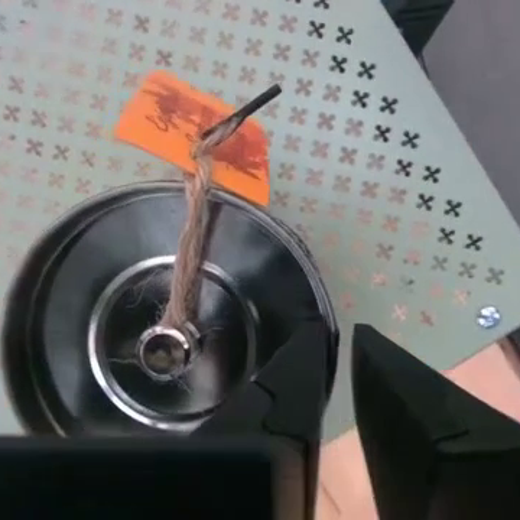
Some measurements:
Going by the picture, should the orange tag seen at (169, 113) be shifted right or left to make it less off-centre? right
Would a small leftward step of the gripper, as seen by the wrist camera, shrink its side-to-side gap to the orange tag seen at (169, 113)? yes
